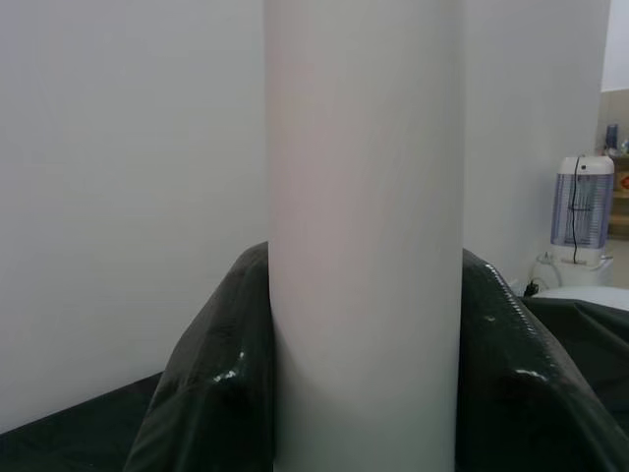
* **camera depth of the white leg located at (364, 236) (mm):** 59
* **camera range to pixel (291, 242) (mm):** 64
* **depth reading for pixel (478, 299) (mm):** 66
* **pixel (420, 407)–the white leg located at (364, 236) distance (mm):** 28
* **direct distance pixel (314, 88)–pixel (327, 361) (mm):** 42
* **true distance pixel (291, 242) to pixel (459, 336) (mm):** 32
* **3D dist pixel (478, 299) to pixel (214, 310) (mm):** 43
